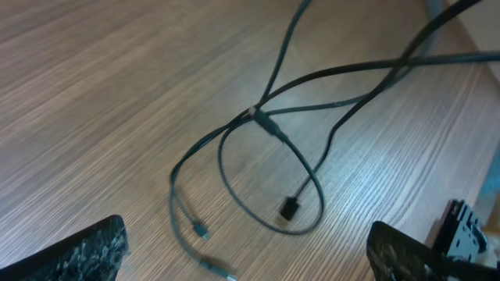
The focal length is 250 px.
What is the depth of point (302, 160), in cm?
37.9
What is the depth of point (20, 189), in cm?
24.5
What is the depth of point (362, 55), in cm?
46.5
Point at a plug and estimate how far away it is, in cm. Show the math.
Pixel: (291, 206)
Edges: (284, 217), (295, 197)
Size in pixels = sqrt((295 - 284)^2 + (217 - 197)^2) = 23 px
True size: about 3.2 cm
Depth = focal length * true size / size in pixels = 250 * 3.2 / 23 = 34.8 cm
